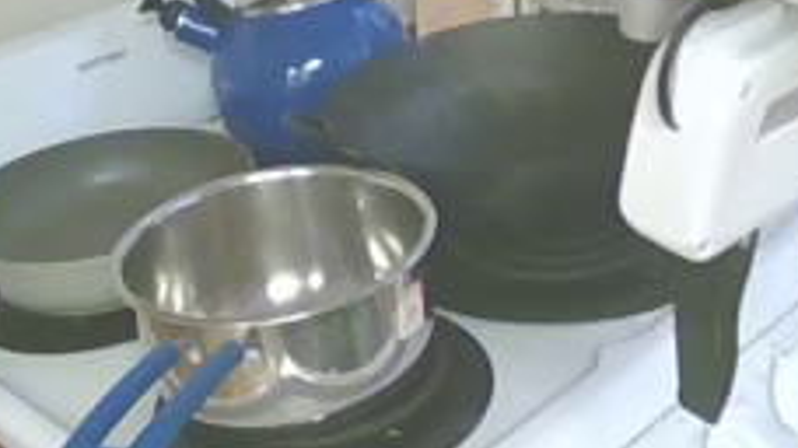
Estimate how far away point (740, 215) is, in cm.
48.3
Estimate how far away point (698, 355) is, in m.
0.551
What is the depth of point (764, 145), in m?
0.478
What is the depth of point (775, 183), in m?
0.493
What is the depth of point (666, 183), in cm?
46.9
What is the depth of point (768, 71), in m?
0.462
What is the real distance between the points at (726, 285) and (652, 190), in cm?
6.9
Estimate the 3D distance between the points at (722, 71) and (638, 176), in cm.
5.2
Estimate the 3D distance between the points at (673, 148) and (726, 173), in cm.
2.0
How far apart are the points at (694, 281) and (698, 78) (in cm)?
11.2
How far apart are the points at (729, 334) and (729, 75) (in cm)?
13.0
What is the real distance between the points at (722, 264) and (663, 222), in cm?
5.3
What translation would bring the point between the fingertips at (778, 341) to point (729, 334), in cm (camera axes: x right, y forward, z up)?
-3.3, -5.3, 1.4
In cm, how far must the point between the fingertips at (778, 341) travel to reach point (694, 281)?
7.7
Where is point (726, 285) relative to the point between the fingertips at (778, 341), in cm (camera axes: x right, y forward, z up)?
-3.7, -6.5, 3.4
